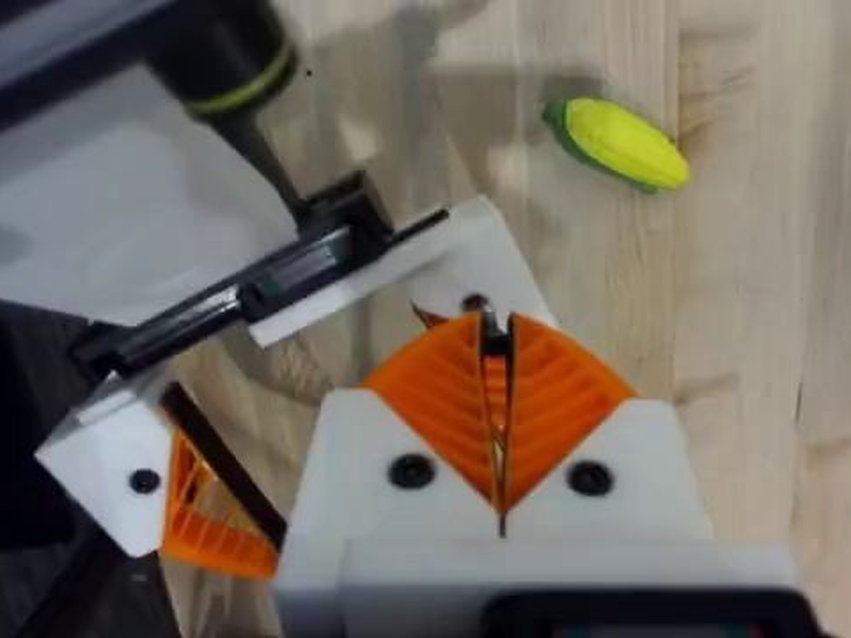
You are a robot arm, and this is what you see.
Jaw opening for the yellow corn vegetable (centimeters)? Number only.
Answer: 3.4
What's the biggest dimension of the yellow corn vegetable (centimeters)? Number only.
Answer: 9.0
